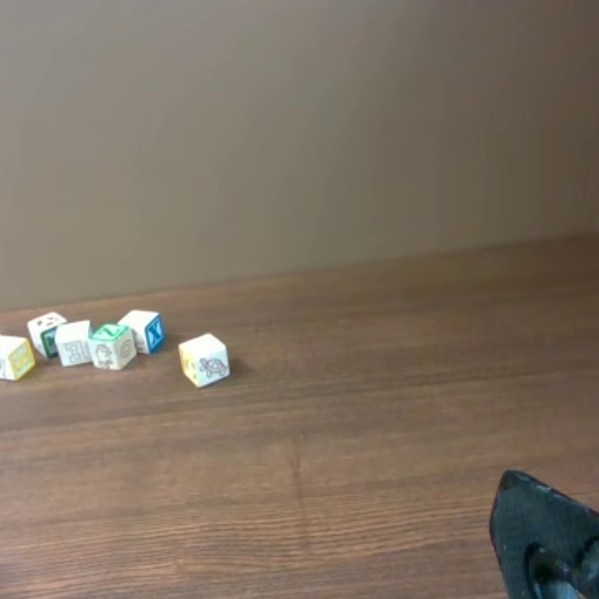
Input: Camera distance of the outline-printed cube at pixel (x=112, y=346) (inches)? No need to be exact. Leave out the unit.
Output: 19
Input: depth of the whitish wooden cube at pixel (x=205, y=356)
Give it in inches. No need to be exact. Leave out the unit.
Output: 18
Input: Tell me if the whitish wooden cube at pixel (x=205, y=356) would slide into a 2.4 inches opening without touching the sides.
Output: Yes
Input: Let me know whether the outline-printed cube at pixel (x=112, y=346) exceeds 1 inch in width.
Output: Yes
